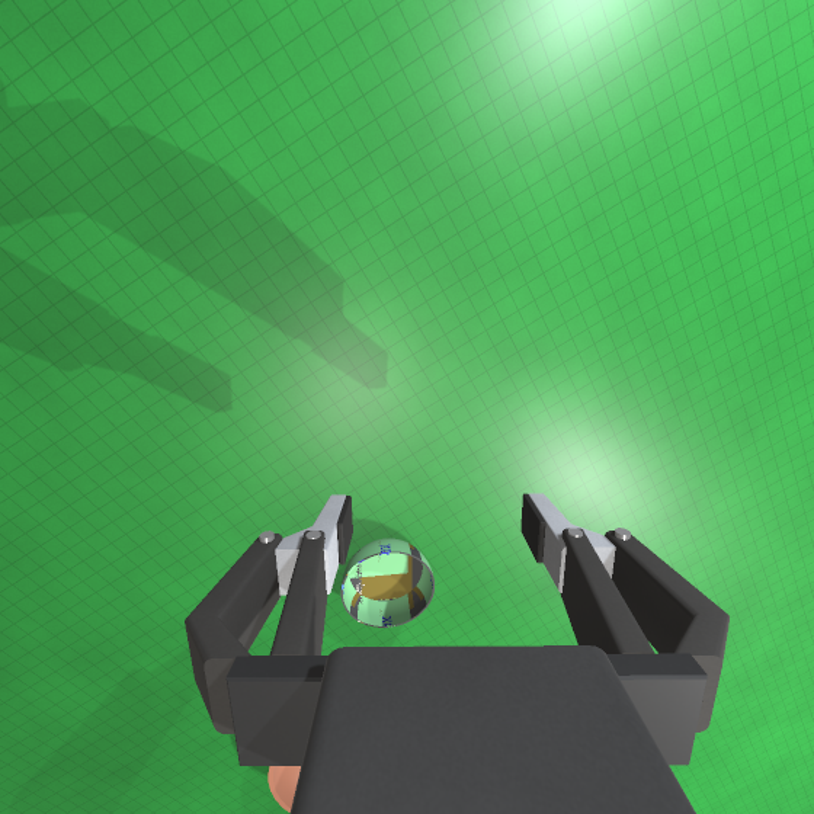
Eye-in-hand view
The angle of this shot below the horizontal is 70 deg.
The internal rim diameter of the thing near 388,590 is 5.1 cm.
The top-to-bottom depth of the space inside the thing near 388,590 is 1.6 cm.
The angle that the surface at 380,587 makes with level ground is 0 deg.
